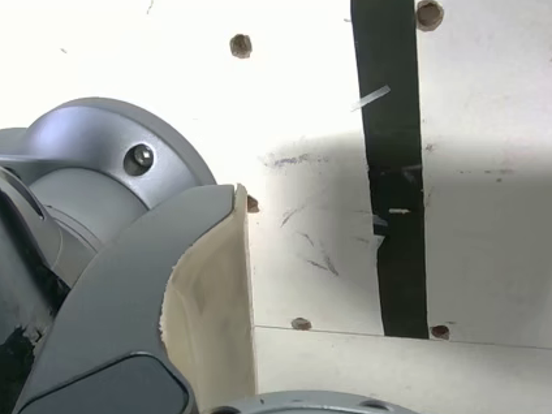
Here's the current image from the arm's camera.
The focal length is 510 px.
larger camera distance the spot at (527, 138) or the spot at (332, 283):
The spot at (332, 283).
the spot at (508, 89) range from camera:
17.3 cm.
the spot at (13, 362) ↔ the spot at (24, 328) distance:
1.0 cm.
